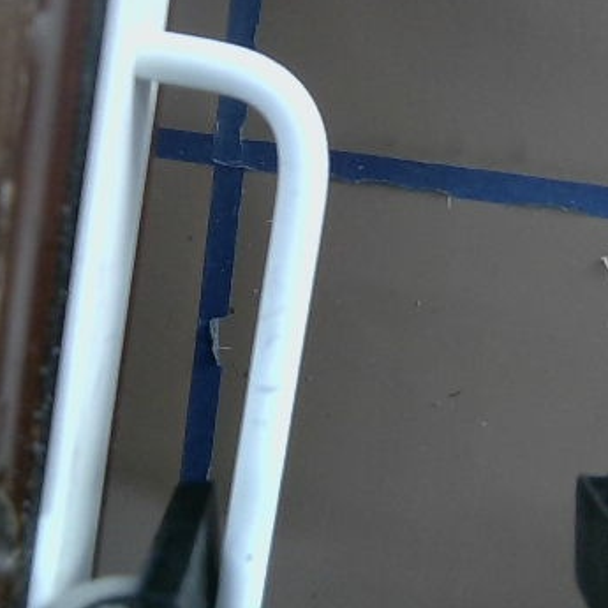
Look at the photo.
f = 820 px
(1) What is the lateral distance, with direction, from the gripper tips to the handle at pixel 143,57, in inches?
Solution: Left 1.5 in
